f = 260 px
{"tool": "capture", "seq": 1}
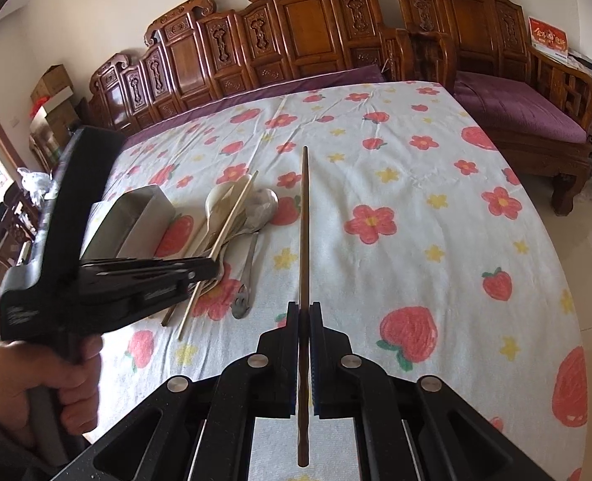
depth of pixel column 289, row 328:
3.8 in
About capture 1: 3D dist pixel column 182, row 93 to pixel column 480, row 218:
61.6 in
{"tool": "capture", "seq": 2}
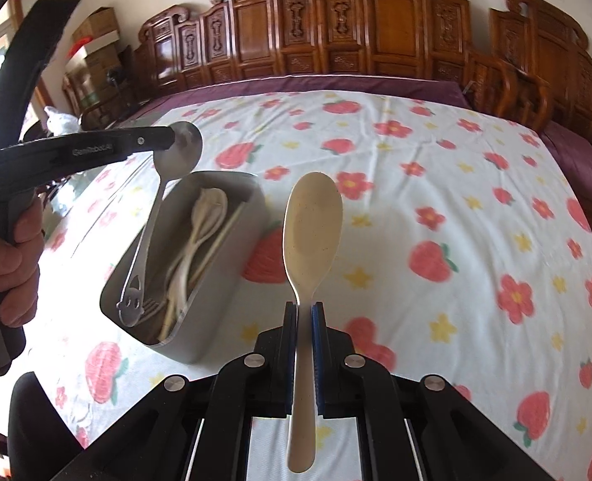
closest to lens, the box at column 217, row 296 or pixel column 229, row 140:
the box at column 217, row 296
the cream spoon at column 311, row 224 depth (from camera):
5.2 in
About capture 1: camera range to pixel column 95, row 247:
12.7 in
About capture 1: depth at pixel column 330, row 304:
8.5 in
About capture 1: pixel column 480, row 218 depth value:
8.9 in
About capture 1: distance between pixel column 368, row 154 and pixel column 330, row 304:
9.0 in
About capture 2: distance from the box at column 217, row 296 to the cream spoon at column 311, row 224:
5.2 in
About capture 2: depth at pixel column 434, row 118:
16.4 in
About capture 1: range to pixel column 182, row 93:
48.2 in
